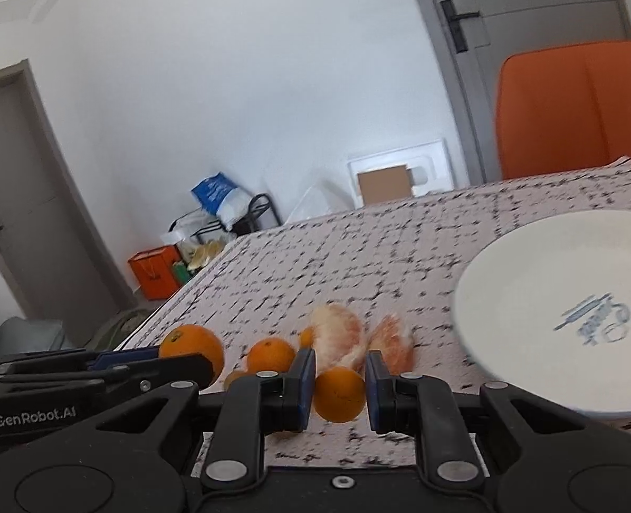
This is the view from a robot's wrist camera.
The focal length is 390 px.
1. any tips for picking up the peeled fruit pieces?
Grip them lightly and close slowly, since the exposed flesh is soft and squashes easily.
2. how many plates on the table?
Just one
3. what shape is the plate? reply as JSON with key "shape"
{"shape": "round"}
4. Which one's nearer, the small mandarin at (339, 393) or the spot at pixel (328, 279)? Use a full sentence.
Comparing the small mandarin at (339, 393) and the spot at pixel (328, 279), the smaller distance from the camera belongs to the small mandarin at (339, 393).
